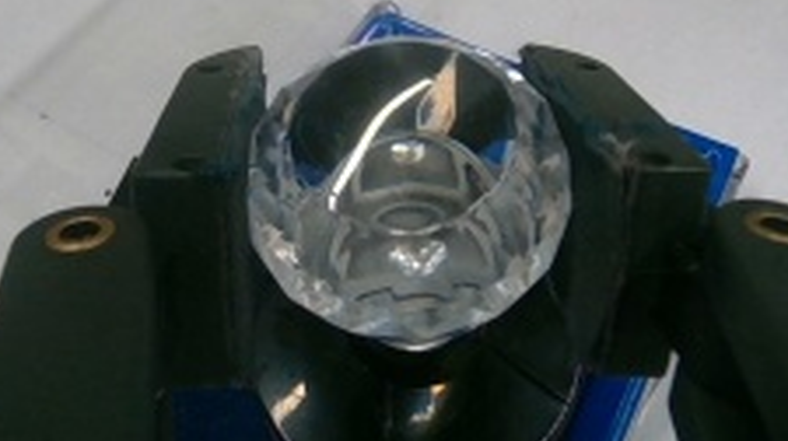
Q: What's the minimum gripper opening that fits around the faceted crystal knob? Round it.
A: 0.04 m
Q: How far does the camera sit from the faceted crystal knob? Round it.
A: 0.09 m
